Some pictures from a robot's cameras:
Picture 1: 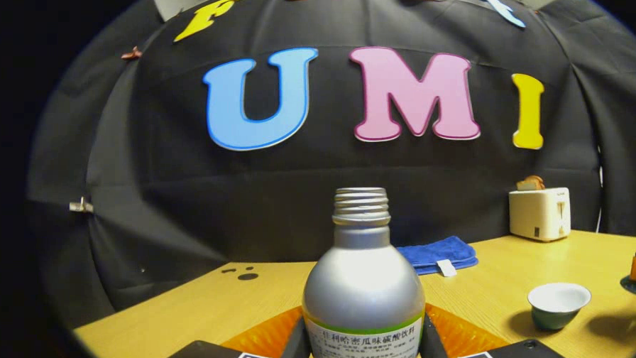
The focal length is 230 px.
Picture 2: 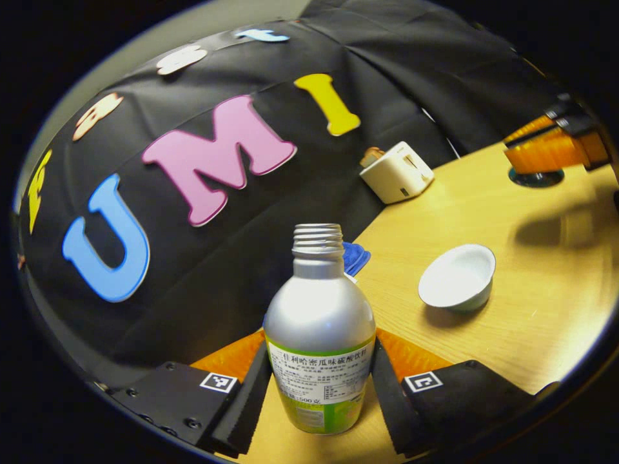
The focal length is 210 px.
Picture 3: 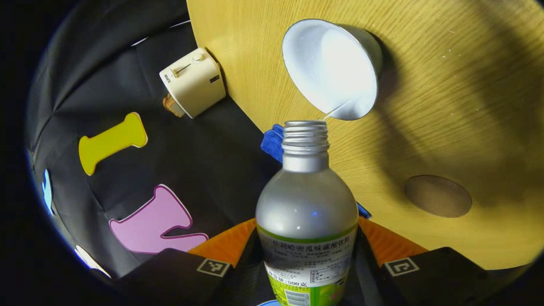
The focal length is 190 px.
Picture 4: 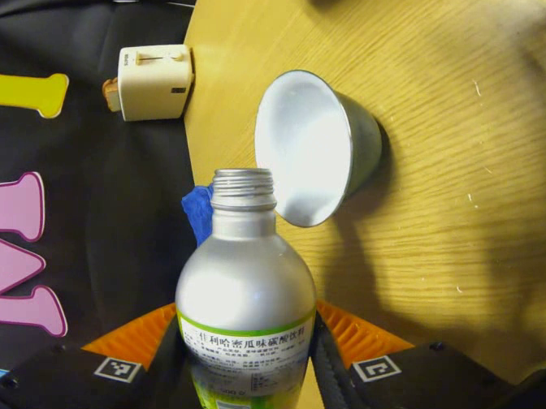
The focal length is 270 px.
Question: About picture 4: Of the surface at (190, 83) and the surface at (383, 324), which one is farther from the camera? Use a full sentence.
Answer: From the camera's viewpoint, the farther of the surface at (383, 324) and the surface at (190, 83) is the surface at (190, 83).

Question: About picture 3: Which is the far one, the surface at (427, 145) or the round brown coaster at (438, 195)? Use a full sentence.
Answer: Out of the surface at (427, 145) and the round brown coaster at (438, 195), the one further from the camera is the round brown coaster at (438, 195).

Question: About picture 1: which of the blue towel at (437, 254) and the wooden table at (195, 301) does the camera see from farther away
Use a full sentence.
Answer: For the blue towel at (437, 254) versus the wooden table at (195, 301), the deeper object is the blue towel.

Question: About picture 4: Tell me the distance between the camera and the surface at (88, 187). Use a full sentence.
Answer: The range from the camera to the surface at (88, 187) is 40.1 centimeters.

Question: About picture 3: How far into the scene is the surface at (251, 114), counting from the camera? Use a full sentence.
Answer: The range from the camera to the surface at (251, 114) is 53.0 centimeters.

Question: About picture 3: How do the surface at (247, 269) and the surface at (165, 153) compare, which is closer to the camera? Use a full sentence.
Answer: Comparing the surface at (247, 269) and the surface at (165, 153), the smaller distance from the camera belongs to the surface at (247, 269).

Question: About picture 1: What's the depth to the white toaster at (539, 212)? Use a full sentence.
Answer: The white toaster at (539, 212) sits 38.5 centimeters from the camera.

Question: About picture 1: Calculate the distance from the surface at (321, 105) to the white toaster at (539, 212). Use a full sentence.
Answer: Going straight from the surface at (321, 105) to the white toaster at (539, 212) covers 65.3 centimeters.

